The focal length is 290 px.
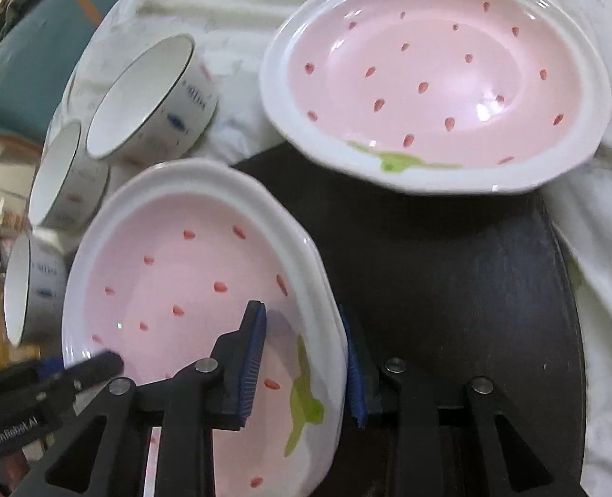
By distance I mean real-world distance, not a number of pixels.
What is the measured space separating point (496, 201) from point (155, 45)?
0.260m

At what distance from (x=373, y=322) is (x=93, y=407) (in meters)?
0.110

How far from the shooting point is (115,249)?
15.9 cm

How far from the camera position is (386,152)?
118mm

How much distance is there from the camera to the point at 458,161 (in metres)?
0.109

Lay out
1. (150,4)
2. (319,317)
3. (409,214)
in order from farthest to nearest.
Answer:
1. (150,4)
2. (409,214)
3. (319,317)

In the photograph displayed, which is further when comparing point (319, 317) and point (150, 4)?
point (150, 4)

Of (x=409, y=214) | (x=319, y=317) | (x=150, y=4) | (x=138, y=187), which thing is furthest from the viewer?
(x=150, y=4)

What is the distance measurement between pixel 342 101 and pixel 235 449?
0.626 ft

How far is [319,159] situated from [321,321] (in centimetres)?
6.0

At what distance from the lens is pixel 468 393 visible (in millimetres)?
66

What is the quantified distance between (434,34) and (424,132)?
3.35 inches

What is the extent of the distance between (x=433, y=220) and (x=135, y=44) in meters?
0.426

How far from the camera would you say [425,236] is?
4.78 inches

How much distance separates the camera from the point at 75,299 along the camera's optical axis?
0.155 m

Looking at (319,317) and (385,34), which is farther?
(385,34)

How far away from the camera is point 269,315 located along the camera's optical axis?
0.123m

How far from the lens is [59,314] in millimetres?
186

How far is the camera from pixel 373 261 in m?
0.128

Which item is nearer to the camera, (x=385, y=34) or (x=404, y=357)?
(x=404, y=357)

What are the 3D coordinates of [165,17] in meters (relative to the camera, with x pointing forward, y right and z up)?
(0.268, -0.189, 0.309)

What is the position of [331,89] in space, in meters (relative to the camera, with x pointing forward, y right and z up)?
(0.158, 0.016, 0.095)

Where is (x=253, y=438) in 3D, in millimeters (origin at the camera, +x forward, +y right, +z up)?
(112, -23, -87)
